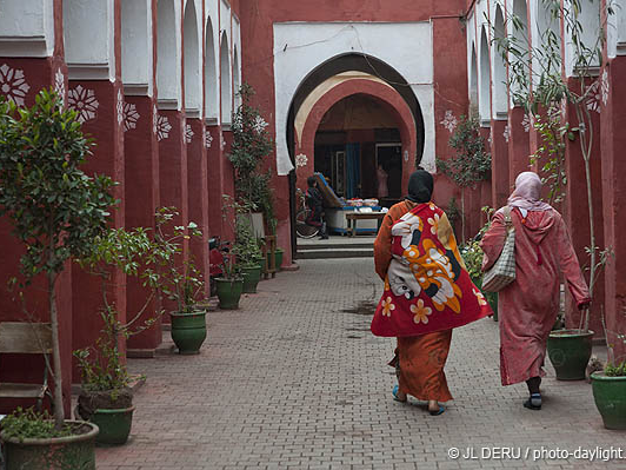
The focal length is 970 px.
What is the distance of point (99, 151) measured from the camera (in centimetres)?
785

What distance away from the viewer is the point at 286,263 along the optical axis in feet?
65.9

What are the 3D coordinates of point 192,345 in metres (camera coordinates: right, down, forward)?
(-1.22, 1.12, 9.80)

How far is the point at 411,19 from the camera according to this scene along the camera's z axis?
66.0ft

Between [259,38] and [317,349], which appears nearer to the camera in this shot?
[317,349]

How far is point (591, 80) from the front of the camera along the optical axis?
897 cm

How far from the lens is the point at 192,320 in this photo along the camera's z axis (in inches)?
383

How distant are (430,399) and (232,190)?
441 inches

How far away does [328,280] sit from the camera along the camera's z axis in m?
17.9

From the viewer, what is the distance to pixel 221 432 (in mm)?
6516

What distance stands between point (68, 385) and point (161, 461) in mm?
953

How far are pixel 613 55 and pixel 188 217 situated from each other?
24.1 feet

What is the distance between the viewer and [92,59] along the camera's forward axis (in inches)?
310

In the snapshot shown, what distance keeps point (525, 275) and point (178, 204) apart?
5.44 metres

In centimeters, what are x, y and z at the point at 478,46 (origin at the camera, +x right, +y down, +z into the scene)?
(306, -349, 1790)

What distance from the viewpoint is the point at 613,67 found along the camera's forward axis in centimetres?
728

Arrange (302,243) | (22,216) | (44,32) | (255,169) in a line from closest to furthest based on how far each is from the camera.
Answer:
1. (22,216)
2. (44,32)
3. (255,169)
4. (302,243)

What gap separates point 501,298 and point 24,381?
3.34 m

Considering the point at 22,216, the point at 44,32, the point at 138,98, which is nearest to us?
the point at 22,216

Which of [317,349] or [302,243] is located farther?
[302,243]

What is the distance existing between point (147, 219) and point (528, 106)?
3.87m

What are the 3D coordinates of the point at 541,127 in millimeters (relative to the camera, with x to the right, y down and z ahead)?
(2186, -1023, 9219)

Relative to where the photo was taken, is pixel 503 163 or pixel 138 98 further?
pixel 503 163
